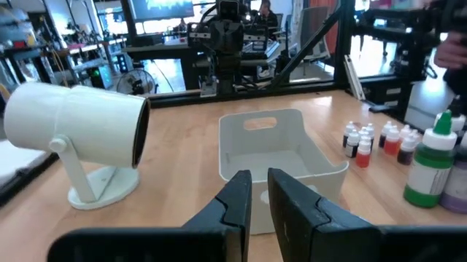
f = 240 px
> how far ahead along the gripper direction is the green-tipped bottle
5.4 inches.
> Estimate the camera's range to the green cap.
9.8 inches.
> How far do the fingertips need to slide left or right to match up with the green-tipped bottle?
8.1 inches right.
